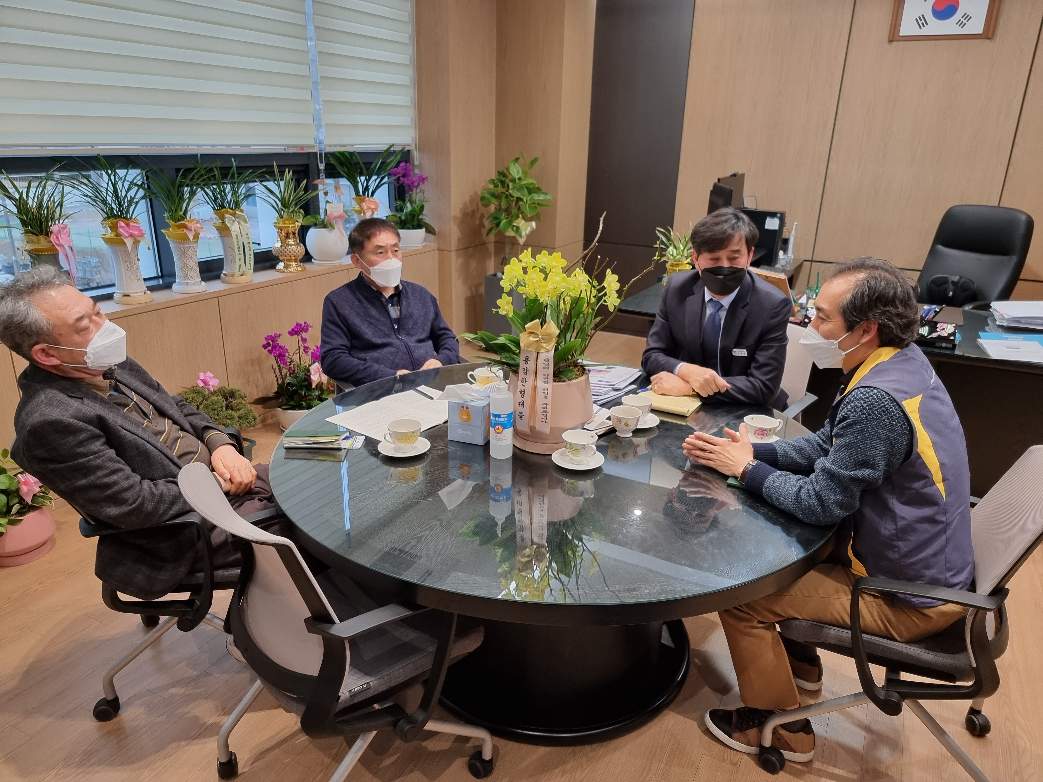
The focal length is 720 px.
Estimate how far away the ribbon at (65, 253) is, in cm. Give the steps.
Endpoints: (59, 223), (75, 286)
Real span ~ 26.6 cm
Span in the image = sqrt((75 - 59)**2 + (286 - 223)**2) = 65 px
Distance = focal length * real span / span in the image = 720 * 26.6 / 65 = 294.6 cm
